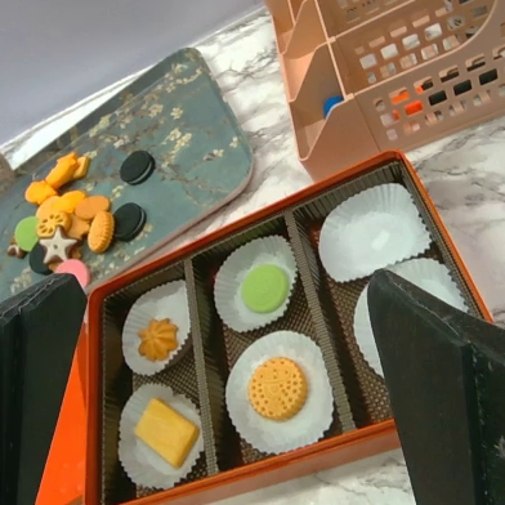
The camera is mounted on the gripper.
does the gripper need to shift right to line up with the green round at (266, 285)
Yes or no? yes
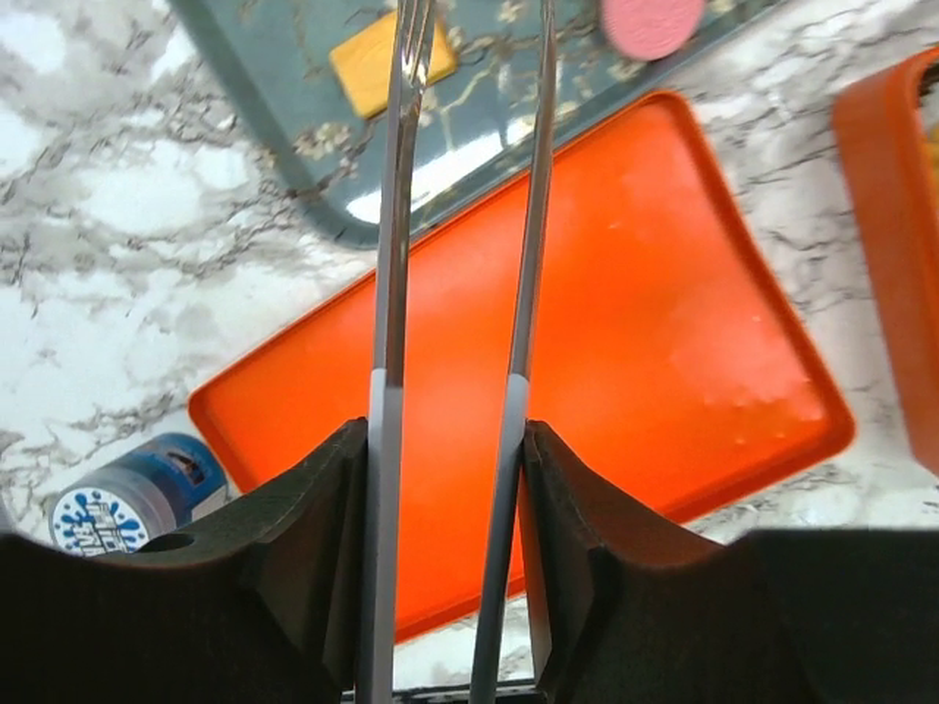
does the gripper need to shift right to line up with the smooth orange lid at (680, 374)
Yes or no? yes
